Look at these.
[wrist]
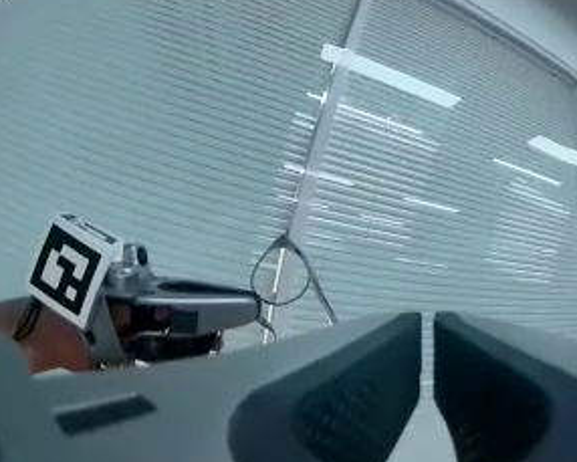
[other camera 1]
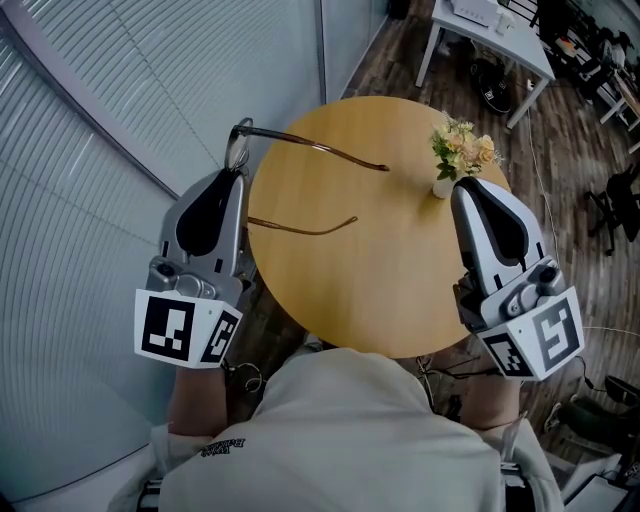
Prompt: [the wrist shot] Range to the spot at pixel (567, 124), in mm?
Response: around 820 millimetres

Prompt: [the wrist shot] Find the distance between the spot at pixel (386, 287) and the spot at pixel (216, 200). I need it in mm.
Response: around 431 millimetres

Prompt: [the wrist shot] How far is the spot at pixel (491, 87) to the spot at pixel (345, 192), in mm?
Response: around 669 millimetres

